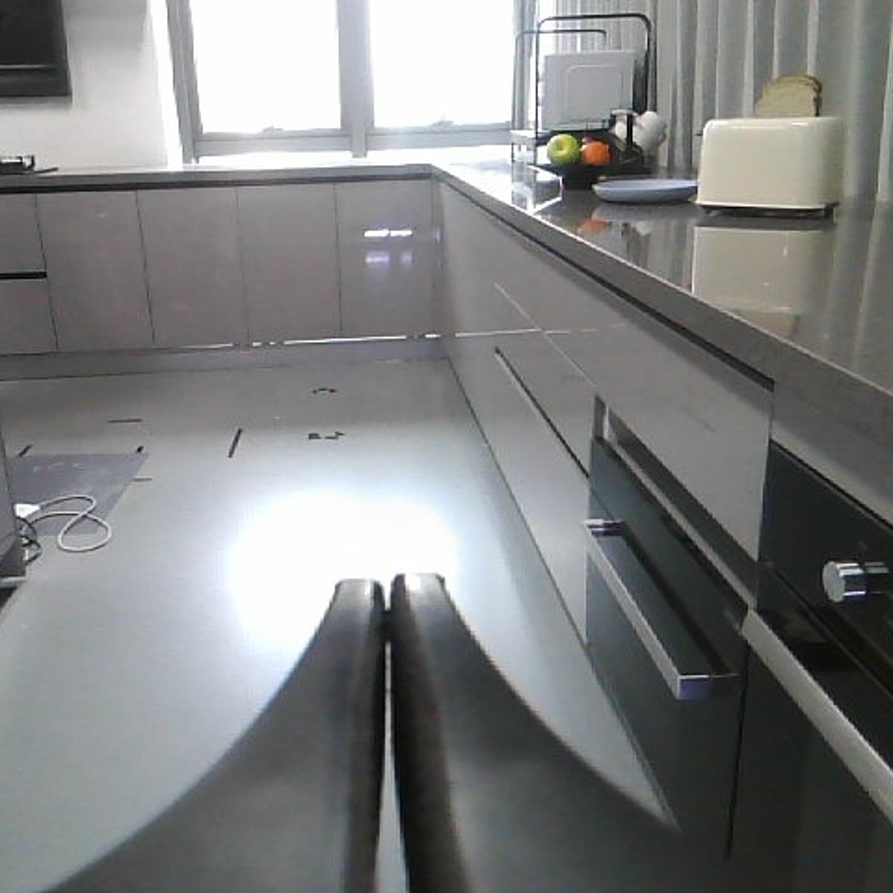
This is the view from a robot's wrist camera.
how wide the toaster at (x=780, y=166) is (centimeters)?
Maybe 15 cm.

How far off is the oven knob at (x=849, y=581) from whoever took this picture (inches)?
Roughly 27 in.

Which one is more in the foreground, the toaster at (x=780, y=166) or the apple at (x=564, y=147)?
Pretty sure it's the toaster.

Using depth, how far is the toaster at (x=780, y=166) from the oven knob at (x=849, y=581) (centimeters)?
The distance is about 103 cm.

